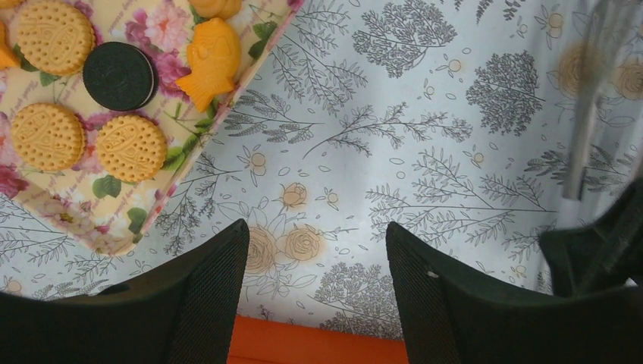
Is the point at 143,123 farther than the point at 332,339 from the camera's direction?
No

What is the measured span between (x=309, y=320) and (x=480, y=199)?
0.167 meters

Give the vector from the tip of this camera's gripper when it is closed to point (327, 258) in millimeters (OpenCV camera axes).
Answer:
(6, 39, 110)

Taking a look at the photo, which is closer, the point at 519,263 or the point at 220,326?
the point at 220,326

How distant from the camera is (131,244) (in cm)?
23.6

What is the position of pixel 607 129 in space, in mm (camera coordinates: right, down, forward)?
(222, -44, 251)

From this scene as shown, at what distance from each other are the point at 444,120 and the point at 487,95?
0.037 meters

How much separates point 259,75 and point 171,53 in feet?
0.208

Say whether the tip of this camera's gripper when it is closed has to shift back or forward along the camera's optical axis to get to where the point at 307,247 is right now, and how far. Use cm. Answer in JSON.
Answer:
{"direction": "forward", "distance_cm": 10.8}

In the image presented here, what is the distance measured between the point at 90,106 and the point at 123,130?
34mm

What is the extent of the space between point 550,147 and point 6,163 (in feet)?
1.356

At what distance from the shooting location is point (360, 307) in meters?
0.265

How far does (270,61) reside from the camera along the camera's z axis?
0.787 ft

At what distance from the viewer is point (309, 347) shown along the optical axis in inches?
9.43

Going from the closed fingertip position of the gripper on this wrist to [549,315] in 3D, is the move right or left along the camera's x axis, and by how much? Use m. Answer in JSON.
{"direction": "right", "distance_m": 0.034}

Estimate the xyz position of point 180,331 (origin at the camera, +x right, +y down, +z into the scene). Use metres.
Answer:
(-0.034, 0.035, 0.078)

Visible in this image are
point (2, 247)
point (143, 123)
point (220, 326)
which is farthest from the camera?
point (2, 247)

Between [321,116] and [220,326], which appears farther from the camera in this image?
[321,116]

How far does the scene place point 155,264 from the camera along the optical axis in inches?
10.15

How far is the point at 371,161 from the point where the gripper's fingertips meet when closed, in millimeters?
115

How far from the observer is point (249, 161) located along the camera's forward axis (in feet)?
0.814

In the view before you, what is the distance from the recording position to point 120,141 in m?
0.229

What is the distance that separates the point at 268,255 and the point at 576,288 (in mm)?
207

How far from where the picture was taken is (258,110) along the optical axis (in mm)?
244

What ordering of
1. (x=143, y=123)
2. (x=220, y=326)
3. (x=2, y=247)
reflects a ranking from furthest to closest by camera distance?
(x=2, y=247) → (x=143, y=123) → (x=220, y=326)

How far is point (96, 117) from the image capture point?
236 mm

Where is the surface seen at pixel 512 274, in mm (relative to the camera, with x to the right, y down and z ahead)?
(154, 73, 264)
